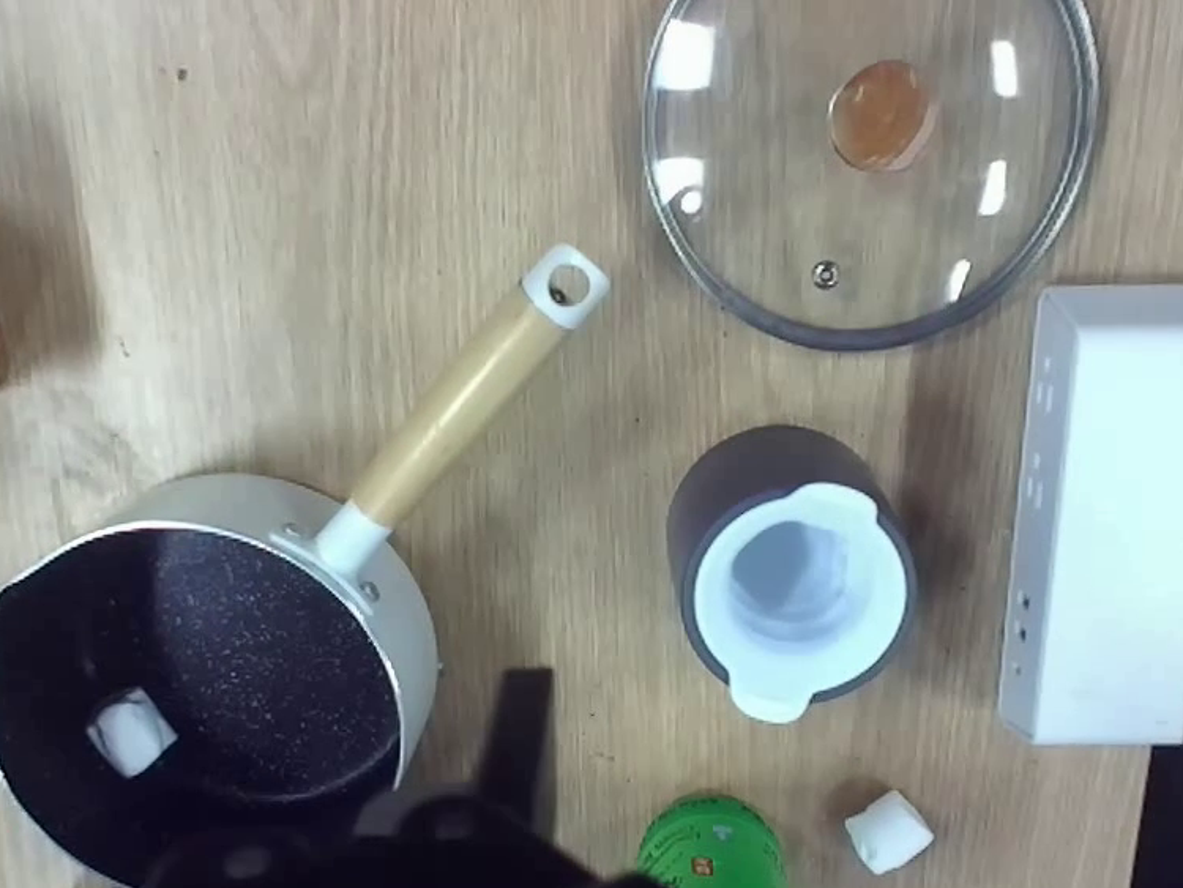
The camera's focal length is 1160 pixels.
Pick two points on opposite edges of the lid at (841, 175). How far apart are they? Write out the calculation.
Physical size ≈ 17.2 cm
Edges: (645, 175), (1084, 175)
Size in the image = 1084 − 645 = 439 px
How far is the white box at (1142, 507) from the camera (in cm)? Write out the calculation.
Physical size ≈ 18.2 cm
Edges: (1117, 744), (1166, 286)
Size in the image = √((1166 − 1117)² + (744 − 286)²) = 461 px
Distance from the camera = focal length × physical size / size in the image = 1160 × 18.2 / 461 = 45.8 cm
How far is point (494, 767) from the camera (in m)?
0.129
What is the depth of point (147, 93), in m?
0.453
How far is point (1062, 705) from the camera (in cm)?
46.6
